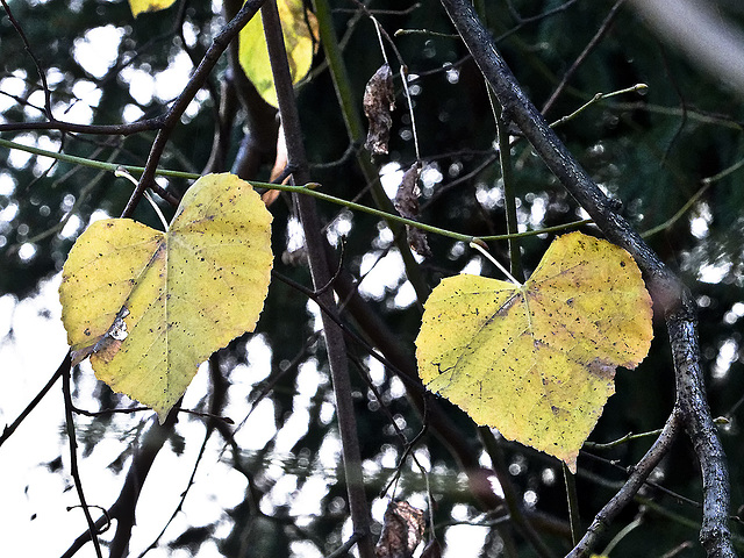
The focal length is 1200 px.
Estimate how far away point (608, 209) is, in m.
0.31
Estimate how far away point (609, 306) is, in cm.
32.0
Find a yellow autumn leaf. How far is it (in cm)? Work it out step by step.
Location: (169, 288)
Edge pixels: (92, 363), (259, 200)
Apparent span = sqrt((259 - 92)^2 + (363 - 200)^2) = 233 px
Real span: about 6.2 cm
Depth = focal length * real span / apparent span = 1200 * 6.2 / 233 = 31.9 cm
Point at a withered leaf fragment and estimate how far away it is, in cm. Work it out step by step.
Location: (412, 208)
Edge pixels: (410, 165), (419, 254)
Apparent span = sqrt((419 - 410)^2 + (254 - 165)^2) = 89 px
Real span: about 3.1 cm
Depth = focal length * real span / apparent span = 1200 * 3.1 / 89 = 41.8 cm
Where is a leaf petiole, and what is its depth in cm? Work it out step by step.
Location: (147, 194)
Edge pixels: (117, 166), (166, 230)
Apparent span = sqrt((166 - 117)^2 + (230 - 166)^2) = 81 px
Real span: about 2.3 cm
Depth = focal length * real span / apparent span = 1200 * 2.3 / 81 = 34.1 cm
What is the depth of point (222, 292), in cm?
31.6
